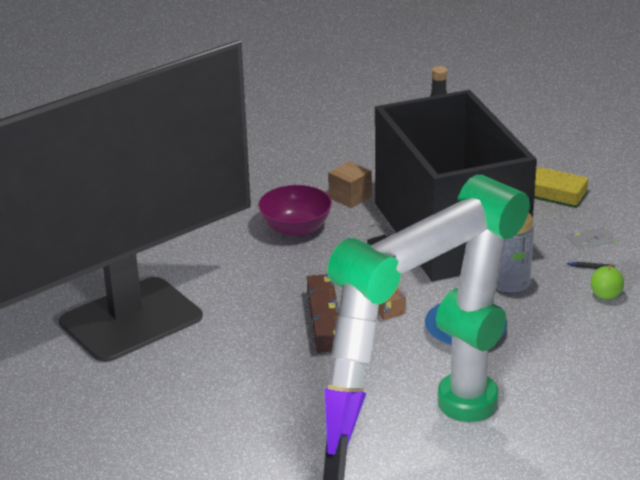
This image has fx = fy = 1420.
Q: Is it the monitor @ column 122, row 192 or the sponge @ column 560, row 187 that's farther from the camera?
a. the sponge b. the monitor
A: a.
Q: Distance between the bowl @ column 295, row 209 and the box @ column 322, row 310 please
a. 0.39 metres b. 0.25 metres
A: a.
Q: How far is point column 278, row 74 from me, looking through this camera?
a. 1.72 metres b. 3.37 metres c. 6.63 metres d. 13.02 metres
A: b.
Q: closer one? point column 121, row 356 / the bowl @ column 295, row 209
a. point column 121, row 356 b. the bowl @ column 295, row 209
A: a.
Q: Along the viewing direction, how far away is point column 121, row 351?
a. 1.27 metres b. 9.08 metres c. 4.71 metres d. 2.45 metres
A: d.
